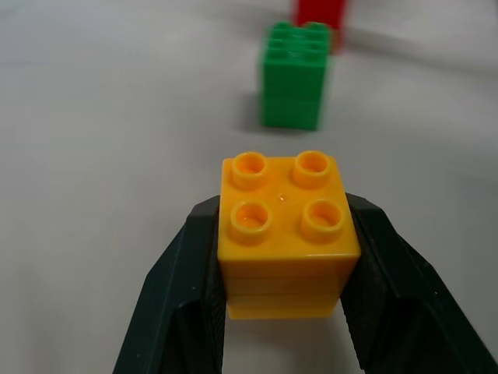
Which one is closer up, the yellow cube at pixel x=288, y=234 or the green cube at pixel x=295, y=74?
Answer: The yellow cube
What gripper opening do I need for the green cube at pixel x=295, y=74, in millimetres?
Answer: 28 millimetres
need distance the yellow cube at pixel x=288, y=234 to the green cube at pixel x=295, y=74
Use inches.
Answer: 3.5 inches
